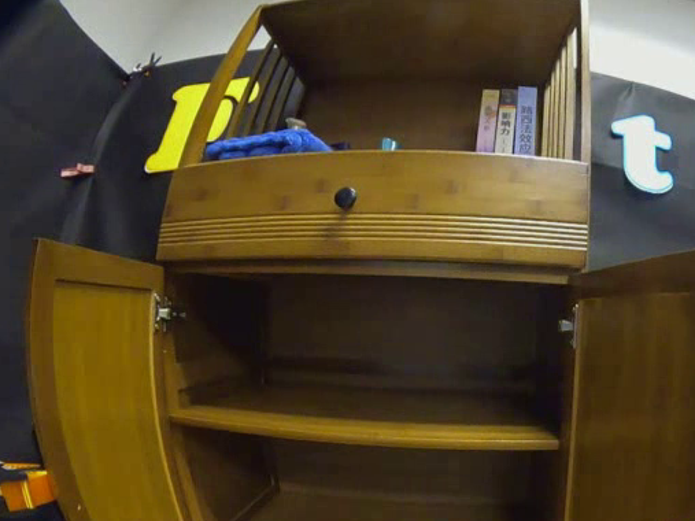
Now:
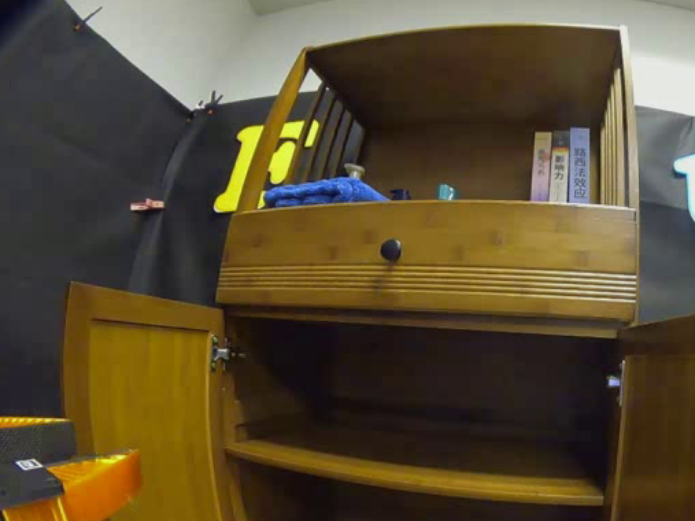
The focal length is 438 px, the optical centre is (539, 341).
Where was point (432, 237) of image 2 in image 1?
[387, 186]
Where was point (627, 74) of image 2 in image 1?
[584, 39]
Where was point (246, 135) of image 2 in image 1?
[183, 94]
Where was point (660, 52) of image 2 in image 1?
[607, 22]
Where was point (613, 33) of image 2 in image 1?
[574, 1]
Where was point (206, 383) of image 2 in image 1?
[150, 345]
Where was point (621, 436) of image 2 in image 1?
[576, 380]
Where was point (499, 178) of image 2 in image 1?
[442, 134]
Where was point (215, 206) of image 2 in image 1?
[147, 167]
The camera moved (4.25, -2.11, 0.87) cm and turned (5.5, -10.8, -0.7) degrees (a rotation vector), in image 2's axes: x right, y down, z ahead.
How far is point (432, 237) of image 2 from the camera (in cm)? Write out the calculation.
Match in image 1: (387, 186)
Lens distortion: too large to triangulate
Estimated depth ≈ 49.6 cm
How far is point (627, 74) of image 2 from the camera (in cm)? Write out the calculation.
Match in image 1: (584, 39)
Lens distortion: too large to triangulate
Estimated depth ≈ 54.6 cm
